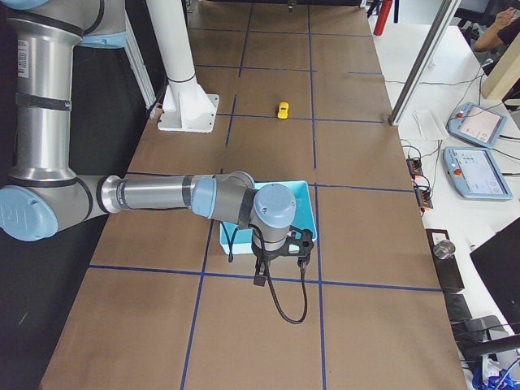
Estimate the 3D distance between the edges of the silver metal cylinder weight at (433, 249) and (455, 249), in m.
0.081
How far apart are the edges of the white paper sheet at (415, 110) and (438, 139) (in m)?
0.220
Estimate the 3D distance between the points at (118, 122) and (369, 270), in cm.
122.7
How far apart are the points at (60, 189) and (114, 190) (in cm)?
12.5
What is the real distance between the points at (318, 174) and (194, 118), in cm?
65.1
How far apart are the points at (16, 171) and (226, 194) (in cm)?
40.7
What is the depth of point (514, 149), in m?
1.498
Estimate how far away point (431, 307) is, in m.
0.960
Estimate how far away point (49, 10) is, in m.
0.514
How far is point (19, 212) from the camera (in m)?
0.569
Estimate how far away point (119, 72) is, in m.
1.330
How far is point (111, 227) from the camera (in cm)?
112.1
